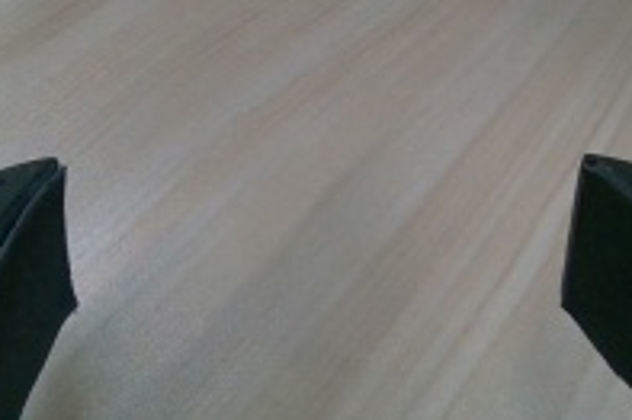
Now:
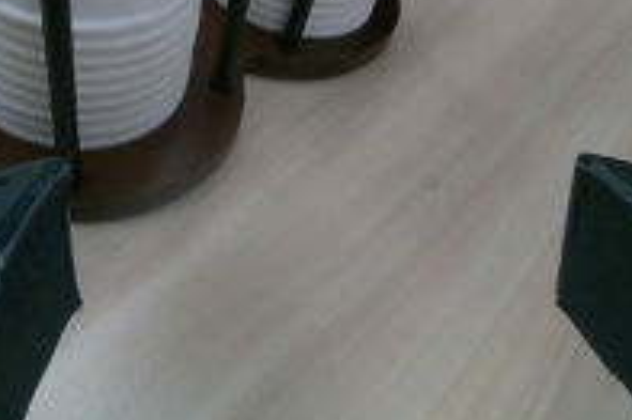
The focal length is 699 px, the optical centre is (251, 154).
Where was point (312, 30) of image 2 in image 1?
out of view
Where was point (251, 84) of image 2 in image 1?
out of view
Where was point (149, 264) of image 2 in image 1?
out of view
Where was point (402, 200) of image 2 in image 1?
out of view
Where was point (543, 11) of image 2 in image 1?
out of view
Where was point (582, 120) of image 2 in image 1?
out of view
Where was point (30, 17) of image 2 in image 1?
out of view
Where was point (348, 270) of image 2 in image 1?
out of view
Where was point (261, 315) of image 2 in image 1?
[286, 20]
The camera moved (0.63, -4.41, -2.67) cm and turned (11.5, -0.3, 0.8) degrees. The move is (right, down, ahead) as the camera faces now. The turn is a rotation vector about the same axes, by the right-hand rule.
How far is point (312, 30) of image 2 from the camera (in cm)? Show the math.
In image 1: out of view, so can't triangulate
Estimated depth ≈ 26.5 cm
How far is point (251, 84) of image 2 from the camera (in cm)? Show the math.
In image 1: out of view, so can't triangulate
Estimated depth ≈ 26.2 cm
